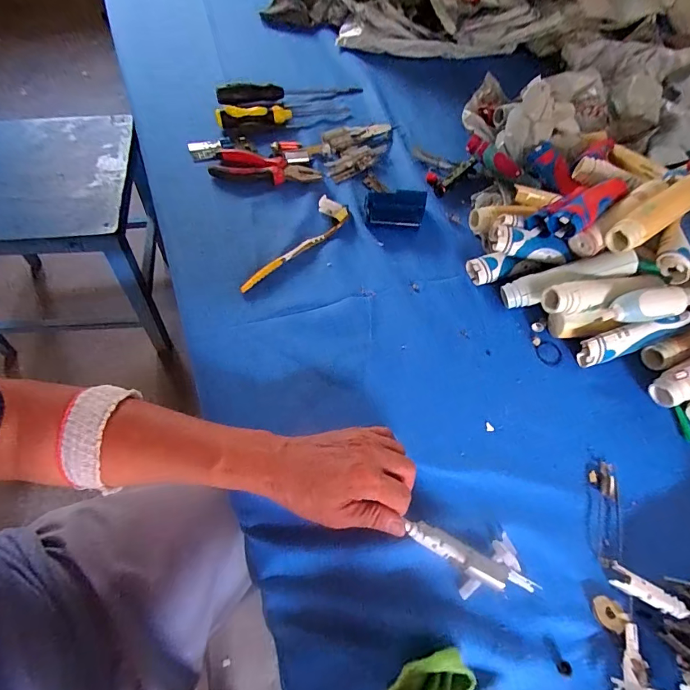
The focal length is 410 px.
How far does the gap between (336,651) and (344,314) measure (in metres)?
0.32

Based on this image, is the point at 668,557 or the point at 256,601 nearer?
the point at 668,557

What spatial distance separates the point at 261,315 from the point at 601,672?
0.44m

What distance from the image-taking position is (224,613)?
1.533 feet

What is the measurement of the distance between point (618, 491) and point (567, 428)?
7.0cm

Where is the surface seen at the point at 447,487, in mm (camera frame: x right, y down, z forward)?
(96, 134, 389)

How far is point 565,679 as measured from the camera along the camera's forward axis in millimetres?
316

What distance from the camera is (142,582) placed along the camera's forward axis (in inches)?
15.84

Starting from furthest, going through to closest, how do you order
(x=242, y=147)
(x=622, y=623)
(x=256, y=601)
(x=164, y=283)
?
(x=164, y=283) > (x=256, y=601) > (x=242, y=147) > (x=622, y=623)

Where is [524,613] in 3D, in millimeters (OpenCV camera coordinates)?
(148, 221, 339)

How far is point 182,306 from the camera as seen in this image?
47.5cm

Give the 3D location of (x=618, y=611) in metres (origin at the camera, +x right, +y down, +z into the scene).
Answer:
(0.225, 0.219, 0.339)

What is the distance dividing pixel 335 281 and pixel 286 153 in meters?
0.24

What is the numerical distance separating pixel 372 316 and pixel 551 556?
292 millimetres

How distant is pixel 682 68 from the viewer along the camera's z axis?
0.68m

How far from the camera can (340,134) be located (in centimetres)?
63.5

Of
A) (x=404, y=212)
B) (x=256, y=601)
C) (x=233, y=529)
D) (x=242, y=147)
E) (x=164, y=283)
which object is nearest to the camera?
(x=233, y=529)

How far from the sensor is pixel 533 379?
45.4 centimetres

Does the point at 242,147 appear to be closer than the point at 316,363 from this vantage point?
No

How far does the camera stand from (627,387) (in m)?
0.45

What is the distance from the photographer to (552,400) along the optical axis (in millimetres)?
442

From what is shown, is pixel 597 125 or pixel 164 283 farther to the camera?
pixel 164 283

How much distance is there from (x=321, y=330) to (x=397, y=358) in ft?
0.30
